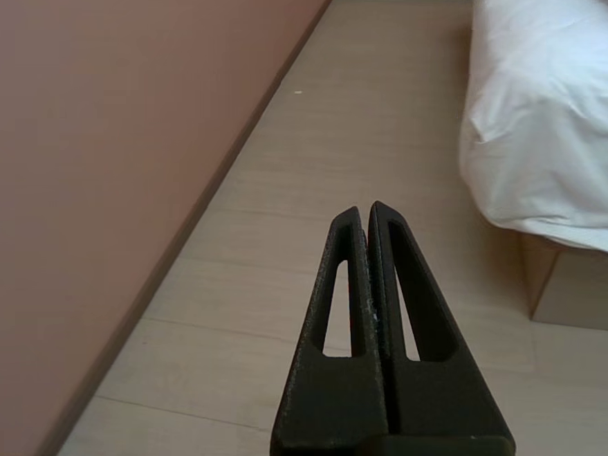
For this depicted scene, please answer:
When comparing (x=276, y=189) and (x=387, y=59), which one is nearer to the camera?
(x=276, y=189)

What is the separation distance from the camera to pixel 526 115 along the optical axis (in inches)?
25.08

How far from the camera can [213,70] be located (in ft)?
4.360

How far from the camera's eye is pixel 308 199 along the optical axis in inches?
52.79

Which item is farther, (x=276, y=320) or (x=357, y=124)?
(x=357, y=124)

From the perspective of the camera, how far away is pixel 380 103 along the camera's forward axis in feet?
5.712

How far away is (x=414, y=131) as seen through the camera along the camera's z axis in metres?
1.578

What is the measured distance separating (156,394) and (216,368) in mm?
127

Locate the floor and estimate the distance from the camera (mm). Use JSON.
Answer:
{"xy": [366, 124], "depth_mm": 1626}

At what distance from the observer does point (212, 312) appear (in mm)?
1063

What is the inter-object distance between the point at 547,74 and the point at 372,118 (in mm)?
1053

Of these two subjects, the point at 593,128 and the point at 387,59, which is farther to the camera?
the point at 387,59

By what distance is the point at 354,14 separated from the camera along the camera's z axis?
8.220ft

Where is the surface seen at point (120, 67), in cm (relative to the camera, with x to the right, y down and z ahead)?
(-37.3, -32.6, 94.2)

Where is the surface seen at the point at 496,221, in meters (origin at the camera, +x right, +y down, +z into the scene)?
(0.334, -0.012, 0.767)

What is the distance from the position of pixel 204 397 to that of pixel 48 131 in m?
0.565

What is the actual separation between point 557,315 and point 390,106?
41.03 inches

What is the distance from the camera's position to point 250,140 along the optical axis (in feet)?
5.270
